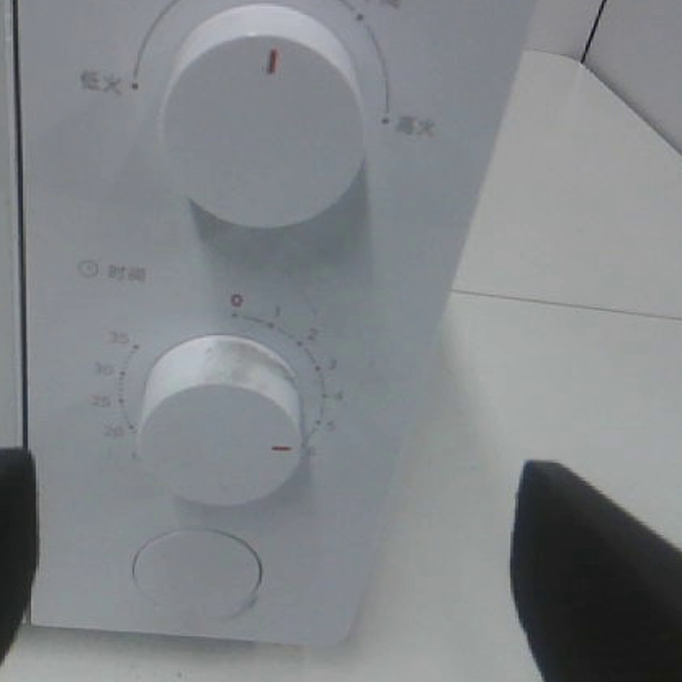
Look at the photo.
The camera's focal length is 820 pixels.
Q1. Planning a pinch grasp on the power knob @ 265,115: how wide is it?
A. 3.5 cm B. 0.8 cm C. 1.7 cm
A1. A. 3.5 cm

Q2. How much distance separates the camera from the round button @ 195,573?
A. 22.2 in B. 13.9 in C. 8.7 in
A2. C. 8.7 in

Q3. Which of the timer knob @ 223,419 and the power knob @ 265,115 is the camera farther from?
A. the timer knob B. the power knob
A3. A. the timer knob

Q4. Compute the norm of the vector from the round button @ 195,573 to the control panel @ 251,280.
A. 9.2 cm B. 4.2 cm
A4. A. 9.2 cm

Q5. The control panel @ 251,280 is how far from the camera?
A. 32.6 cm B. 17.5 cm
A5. B. 17.5 cm

